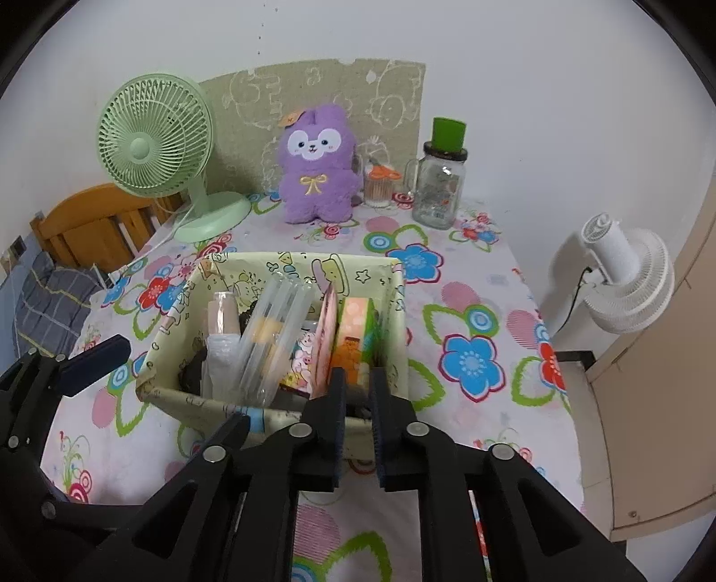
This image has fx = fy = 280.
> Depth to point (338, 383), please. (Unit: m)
Its depth is about 0.108 meters.
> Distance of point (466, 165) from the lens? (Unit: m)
It's about 0.480 meters away.
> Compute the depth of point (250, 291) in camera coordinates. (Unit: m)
Depth: 0.274 meters.
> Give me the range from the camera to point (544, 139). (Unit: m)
Roughly 0.394 meters.
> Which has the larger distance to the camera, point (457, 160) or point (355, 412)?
Point (457, 160) sits farther back.
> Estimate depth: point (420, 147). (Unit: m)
I'd estimate 0.464 meters.
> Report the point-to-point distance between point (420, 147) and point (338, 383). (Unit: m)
0.511 meters or so.
